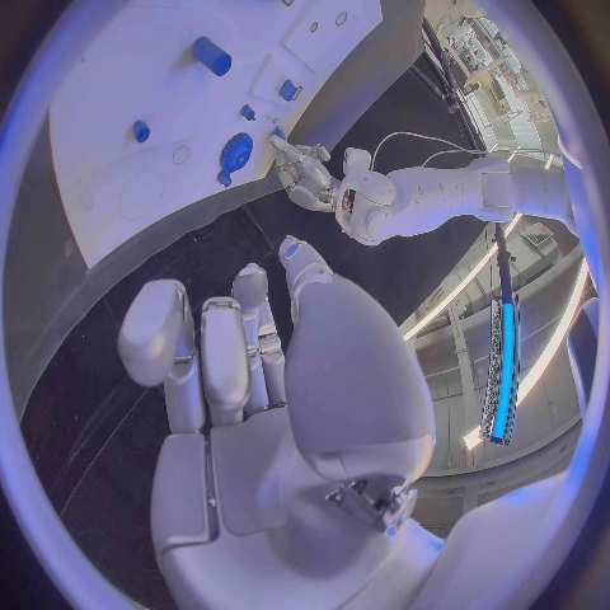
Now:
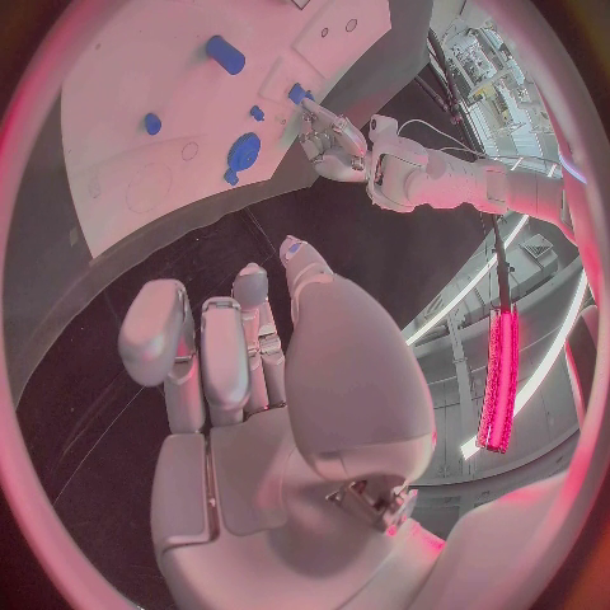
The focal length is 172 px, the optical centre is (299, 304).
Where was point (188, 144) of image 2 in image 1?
[179, 149]
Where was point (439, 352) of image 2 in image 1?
[440, 343]
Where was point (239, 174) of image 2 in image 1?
[232, 175]
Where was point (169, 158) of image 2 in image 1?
[161, 164]
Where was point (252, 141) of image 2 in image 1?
[244, 141]
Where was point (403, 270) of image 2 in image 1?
[403, 262]
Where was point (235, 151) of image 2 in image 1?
[227, 153]
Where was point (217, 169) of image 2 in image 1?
[210, 171]
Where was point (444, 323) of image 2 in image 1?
[445, 313]
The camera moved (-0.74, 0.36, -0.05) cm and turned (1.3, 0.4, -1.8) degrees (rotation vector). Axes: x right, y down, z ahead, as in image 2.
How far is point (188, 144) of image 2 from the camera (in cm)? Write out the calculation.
Same point in image 1: (179, 149)
Lens distortion: too large to triangulate
Depth by eye ≈ 15.0 cm
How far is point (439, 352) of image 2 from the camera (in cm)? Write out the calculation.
Same point in image 1: (440, 343)
Lens distortion: too large to triangulate
Depth by eye ≈ 210.8 cm
